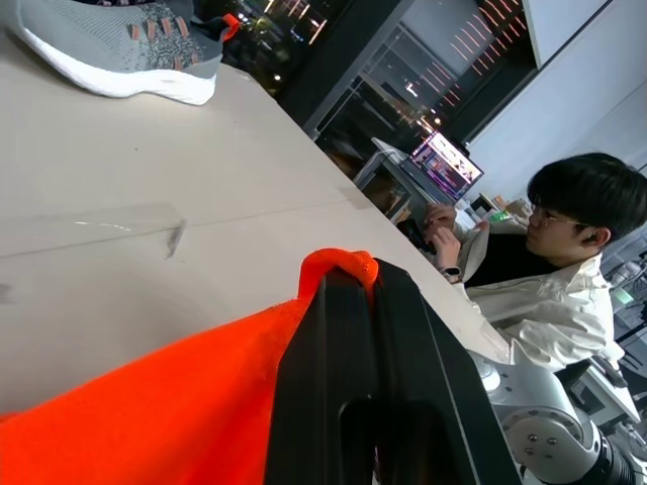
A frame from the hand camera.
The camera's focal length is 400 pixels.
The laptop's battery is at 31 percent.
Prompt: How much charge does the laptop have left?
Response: 31 percent

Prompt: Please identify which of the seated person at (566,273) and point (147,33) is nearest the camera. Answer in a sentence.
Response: From the camera's viewpoint, the closer of the seated person at (566,273) and point (147,33) is point (147,33).

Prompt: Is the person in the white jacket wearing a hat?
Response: No, no hat

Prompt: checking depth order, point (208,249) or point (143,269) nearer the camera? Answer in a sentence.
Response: Of point (208,249) and point (143,269), the camera is closer to point (143,269).

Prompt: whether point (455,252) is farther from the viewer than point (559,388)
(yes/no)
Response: yes

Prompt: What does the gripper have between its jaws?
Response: Bright orange fabric

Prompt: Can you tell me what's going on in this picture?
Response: In a tilted view, a black gripper pinches orange fabric over a pale table with a grey shoe on it, while a person in glasses and a white jacket sits nearby, with a lit laptop and dark windows behind.

